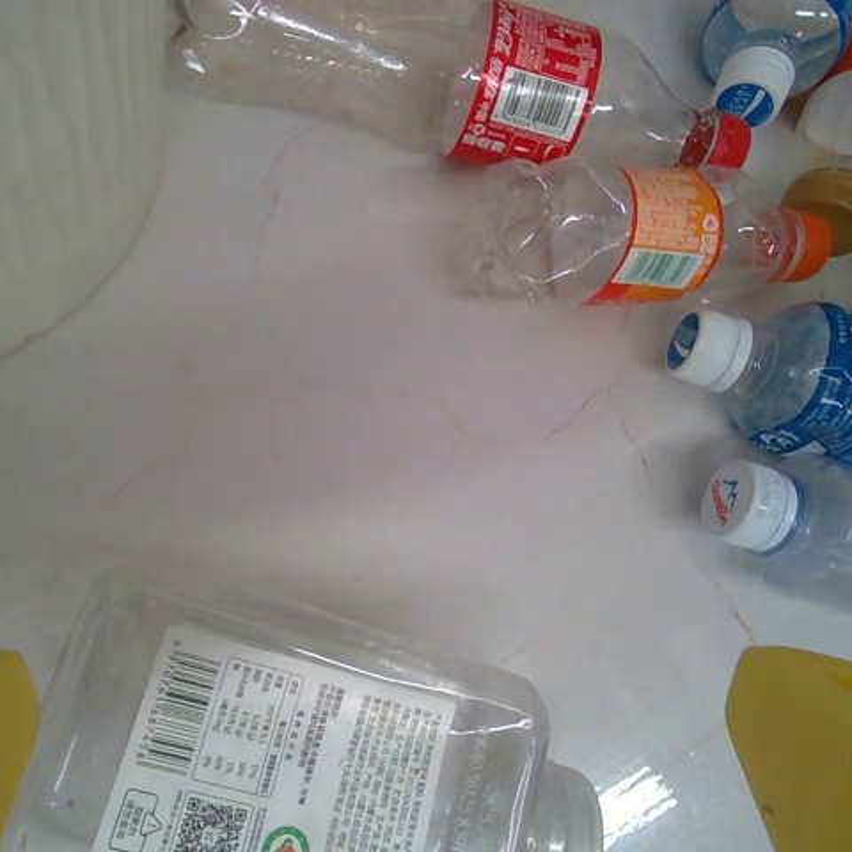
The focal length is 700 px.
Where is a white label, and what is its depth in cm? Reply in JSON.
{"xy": [260, 749], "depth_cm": 18.6}
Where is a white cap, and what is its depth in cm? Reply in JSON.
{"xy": [749, 506], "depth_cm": 25.4}
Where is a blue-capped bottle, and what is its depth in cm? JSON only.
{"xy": [769, 48], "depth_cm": 31.3}
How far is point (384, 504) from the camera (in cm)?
26.2
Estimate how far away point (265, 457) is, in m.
0.257
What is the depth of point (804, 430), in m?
0.268
